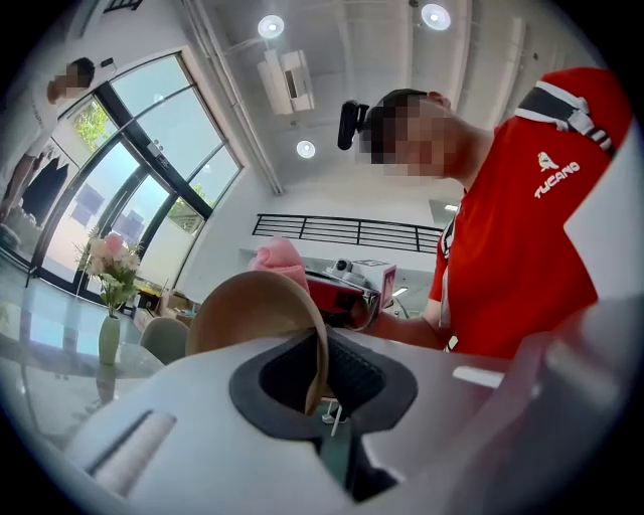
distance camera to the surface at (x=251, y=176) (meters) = 3.80
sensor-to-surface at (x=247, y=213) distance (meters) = 3.96
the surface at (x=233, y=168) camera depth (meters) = 3.55
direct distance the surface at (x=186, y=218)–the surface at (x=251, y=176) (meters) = 2.10
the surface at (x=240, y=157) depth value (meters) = 3.47
